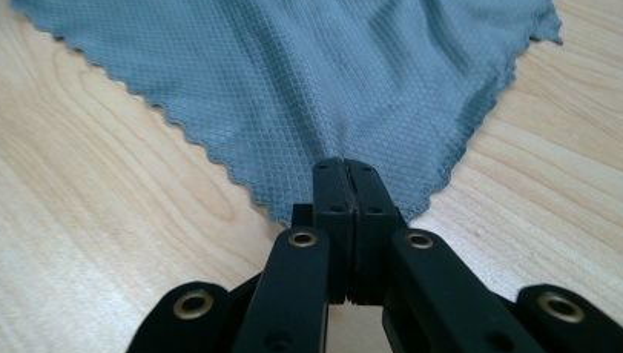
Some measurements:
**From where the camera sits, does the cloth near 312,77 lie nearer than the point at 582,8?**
yes

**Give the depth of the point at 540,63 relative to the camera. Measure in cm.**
16.2 centimetres

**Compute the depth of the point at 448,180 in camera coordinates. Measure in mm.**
129 millimetres

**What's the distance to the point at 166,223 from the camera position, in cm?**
12.3 centimetres

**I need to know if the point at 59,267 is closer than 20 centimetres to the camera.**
yes

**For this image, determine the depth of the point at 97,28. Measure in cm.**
16.6 centimetres

